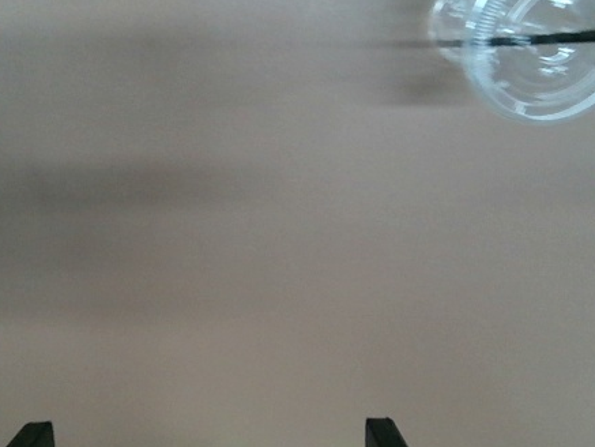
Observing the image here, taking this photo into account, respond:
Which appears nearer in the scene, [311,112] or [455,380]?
[311,112]

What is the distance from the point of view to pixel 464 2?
0.42 m

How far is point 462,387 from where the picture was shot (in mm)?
586

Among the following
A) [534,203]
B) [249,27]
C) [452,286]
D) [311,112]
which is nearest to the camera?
[249,27]

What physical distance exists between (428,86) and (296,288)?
22.2 cm

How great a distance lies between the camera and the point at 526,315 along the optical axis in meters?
0.55

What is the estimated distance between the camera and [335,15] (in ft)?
1.39

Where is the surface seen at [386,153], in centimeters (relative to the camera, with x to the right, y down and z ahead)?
(7.6, -6.1, 47.3)

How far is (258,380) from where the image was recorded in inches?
22.56

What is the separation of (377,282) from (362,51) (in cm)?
21.9

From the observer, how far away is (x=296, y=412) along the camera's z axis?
0.59 metres

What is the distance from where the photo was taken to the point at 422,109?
45.8 centimetres

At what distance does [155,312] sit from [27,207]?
16.3 centimetres

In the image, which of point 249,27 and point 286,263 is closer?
point 249,27

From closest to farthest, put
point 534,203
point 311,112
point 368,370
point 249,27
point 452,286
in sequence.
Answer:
point 249,27 < point 311,112 < point 534,203 < point 452,286 < point 368,370

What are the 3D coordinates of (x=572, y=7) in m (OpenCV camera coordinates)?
(0.147, -0.116, 0.300)

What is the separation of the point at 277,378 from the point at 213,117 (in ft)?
0.95

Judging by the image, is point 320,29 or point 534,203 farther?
point 534,203

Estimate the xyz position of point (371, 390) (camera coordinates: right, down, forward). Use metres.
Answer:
(0.080, 0.183, 0.583)

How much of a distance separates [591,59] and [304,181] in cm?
23.7

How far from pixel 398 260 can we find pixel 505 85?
0.23 metres

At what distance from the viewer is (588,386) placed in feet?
1.94

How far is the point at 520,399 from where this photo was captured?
596mm
